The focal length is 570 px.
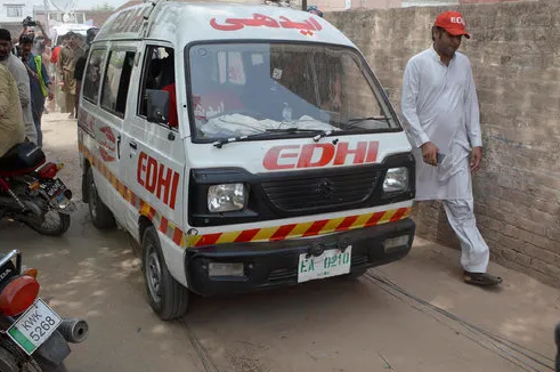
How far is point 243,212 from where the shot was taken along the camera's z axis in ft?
11.2

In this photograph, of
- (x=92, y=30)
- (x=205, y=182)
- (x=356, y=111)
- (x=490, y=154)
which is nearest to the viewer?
(x=205, y=182)

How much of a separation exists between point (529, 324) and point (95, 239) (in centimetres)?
418

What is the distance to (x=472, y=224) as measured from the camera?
184 inches

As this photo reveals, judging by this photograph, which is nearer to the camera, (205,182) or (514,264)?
(205,182)

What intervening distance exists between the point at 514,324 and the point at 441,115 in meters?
1.72

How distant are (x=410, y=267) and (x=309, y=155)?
2.01m

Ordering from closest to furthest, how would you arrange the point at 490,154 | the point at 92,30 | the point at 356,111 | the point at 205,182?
the point at 205,182, the point at 356,111, the point at 490,154, the point at 92,30

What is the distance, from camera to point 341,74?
171 inches

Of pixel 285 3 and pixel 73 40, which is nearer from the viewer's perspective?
pixel 285 3

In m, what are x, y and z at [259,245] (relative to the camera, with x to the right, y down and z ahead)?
(-0.13, 0.37, 3.49)

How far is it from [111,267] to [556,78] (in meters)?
4.06

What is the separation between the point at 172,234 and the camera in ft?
11.8

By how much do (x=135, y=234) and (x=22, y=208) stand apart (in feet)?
5.90

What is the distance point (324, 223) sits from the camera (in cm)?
364

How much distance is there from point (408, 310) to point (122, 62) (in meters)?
3.10

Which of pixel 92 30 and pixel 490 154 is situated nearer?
pixel 490 154

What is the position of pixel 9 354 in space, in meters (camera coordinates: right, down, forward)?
(-1.33, 0.83, 2.82)

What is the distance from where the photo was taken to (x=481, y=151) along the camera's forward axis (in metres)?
4.82

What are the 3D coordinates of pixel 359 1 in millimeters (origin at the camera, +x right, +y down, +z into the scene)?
(3111, -7168, 22060)

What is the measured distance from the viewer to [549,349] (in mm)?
3656

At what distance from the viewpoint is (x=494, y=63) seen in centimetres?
482

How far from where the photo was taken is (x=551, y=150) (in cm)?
441
